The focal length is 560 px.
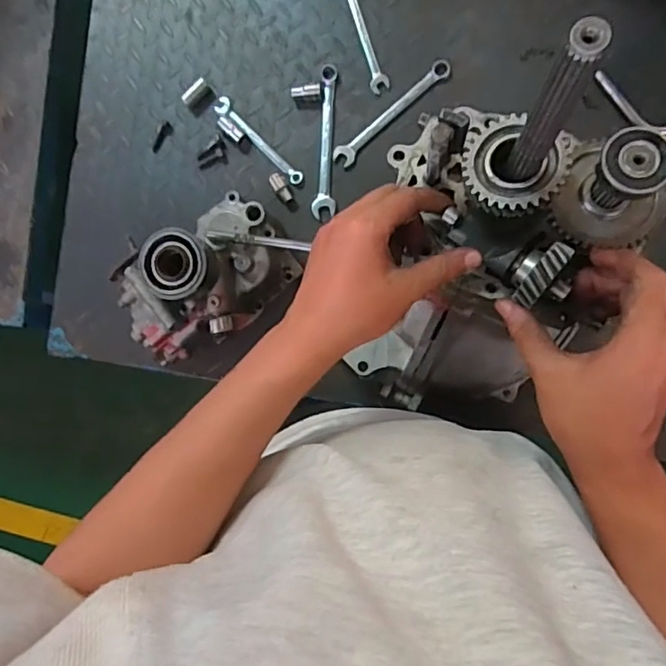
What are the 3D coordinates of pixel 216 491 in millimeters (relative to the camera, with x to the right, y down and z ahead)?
(-80, 108, 373)

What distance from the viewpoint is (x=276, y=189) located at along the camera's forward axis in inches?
28.54

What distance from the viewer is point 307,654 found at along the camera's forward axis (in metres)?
0.191

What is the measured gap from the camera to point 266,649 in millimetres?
191

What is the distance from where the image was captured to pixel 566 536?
0.280 meters

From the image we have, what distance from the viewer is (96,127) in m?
0.767

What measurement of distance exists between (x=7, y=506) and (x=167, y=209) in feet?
4.012

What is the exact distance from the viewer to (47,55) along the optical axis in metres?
0.777

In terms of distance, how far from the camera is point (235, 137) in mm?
730

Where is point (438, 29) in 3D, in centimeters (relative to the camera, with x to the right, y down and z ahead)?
(13.2, -38.2, 72.1)

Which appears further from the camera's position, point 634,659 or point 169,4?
point 169,4

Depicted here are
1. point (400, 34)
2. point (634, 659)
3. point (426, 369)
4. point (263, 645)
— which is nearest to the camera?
point (263, 645)

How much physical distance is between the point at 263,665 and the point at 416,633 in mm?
63

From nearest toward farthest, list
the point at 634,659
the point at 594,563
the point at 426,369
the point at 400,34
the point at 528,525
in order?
the point at 634,659, the point at 594,563, the point at 528,525, the point at 426,369, the point at 400,34

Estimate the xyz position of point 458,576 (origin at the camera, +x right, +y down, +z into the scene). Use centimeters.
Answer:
(5.3, 10.3, 23.5)

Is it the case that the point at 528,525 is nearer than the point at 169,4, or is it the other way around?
the point at 528,525

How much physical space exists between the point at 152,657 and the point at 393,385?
1.552 feet

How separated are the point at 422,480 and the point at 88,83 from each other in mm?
732

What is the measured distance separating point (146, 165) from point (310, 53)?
26.4cm

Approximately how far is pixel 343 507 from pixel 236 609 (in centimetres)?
9.7

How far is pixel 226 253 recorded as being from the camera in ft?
2.118

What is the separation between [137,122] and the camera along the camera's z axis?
0.764m

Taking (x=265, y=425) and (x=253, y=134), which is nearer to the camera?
(x=265, y=425)
